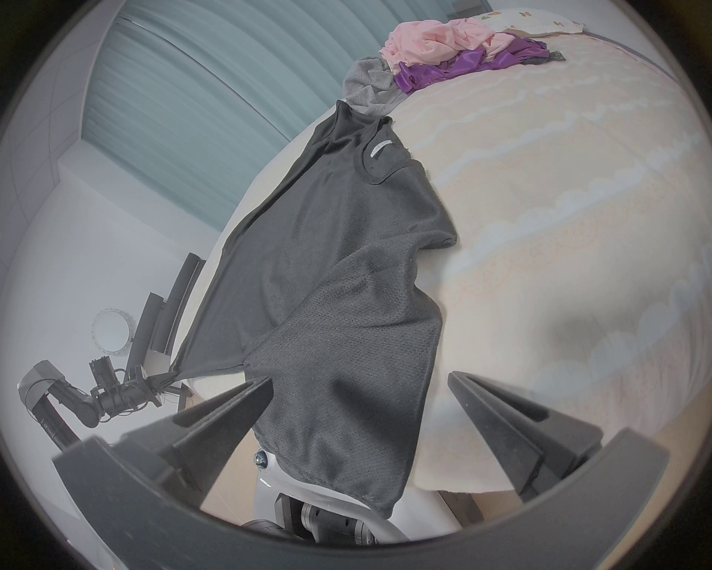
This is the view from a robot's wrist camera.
Input: Compare the depth of the surface at (201, 250) and the surface at (493, 319); which is closer to the camera?
Output: the surface at (493, 319)
Input: Compare the depth of the surface at (520, 298) and the surface at (344, 386); which is closer to the camera?
Output: the surface at (520, 298)
Input: Compare the depth of the surface at (517, 277) and the surface at (293, 445); which is closer to the camera?
Output: the surface at (517, 277)
Input: For this image, is the surface at (404, 263) less than 0.2 m away from the camera? (Y/N)
Output: Y
Input: how far between the surface at (201, 250) and the surface at (493, 319)
Output: 2.94 m
Input: Roughly how far is the surface at (344, 386) from the surface at (520, 298) in the actual scene?
Output: 0.10 m
Input: Give the 3D distance separating the surface at (293, 445) and the surface at (517, 277).
Output: 0.17 m
